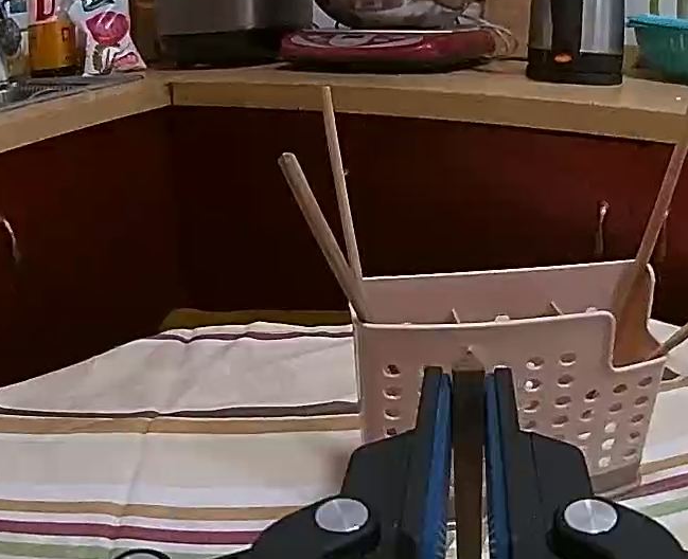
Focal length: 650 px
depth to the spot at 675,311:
75.3 cm
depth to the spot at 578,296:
38.5 cm
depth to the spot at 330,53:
96.2 cm
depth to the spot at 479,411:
11.0 cm
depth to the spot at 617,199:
73.4 cm
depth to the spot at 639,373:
34.6 cm
